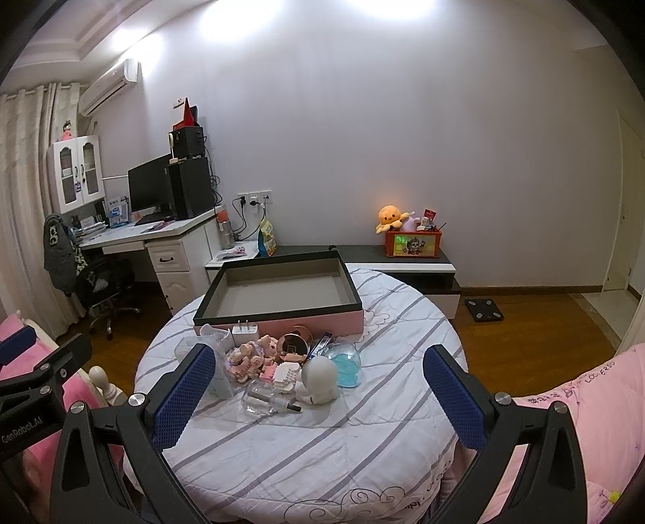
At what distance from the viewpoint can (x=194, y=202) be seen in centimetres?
135.2

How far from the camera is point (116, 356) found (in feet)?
4.099

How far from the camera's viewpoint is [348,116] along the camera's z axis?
126.4 centimetres

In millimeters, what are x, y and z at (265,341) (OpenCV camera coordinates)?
(-73, 91, 336)

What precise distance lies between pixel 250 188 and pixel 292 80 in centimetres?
78.6

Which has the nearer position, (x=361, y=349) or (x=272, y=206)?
(x=361, y=349)

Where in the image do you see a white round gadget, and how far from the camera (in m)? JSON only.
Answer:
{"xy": [319, 377], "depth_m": 0.263}

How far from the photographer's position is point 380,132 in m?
1.282

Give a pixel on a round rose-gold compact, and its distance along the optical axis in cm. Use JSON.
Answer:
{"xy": [294, 345], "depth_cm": 33.5}

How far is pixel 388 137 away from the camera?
128.7 centimetres

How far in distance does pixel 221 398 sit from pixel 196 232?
1.264 metres

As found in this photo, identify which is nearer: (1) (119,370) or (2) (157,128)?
(1) (119,370)

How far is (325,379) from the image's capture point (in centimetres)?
26.3

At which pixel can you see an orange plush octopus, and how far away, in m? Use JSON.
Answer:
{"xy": [388, 217], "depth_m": 1.346}

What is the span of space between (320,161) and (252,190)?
0.487 metres

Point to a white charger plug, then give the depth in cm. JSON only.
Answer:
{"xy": [246, 333], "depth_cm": 35.5}

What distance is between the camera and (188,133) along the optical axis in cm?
117.1

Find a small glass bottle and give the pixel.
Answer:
[267, 400]

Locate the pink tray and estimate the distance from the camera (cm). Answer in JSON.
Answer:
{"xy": [283, 319], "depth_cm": 37.7}

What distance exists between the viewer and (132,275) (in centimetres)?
163.3

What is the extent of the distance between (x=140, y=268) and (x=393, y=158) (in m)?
2.360

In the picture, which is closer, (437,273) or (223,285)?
(223,285)

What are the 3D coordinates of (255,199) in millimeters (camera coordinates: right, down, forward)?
(-413, -513, 1567)
